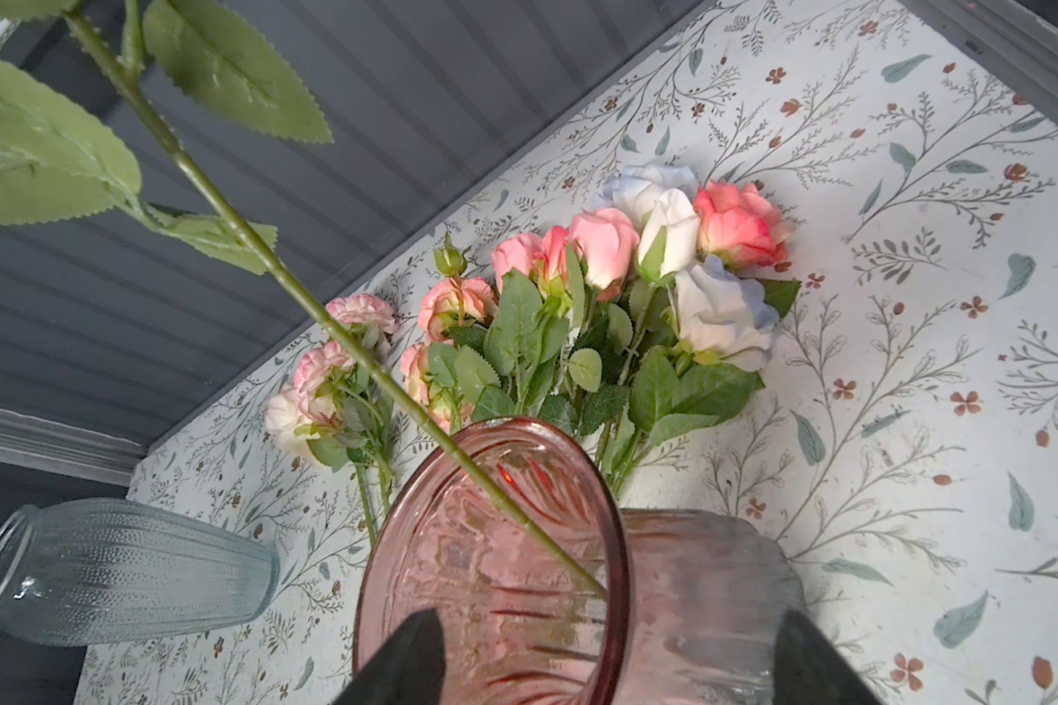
- To get to the white rose at (728,323) in this view, which way must the pink vase at (503,689) slide, left or right?
- Right
- At a 30mm opening, is the white rose at (728,323) too wide for the gripper fingers? Write 1 for yes and 0 for no.
- 1
- Is the white rose at (728,323) located up or down from the pink vase at (503,689), as seen in the picture?
- Up
- If the robot picked up the pink vase at (503,689) and set it down at the white rose at (728,323), would the object move farther from the camera or closer to the camera?
- Farther
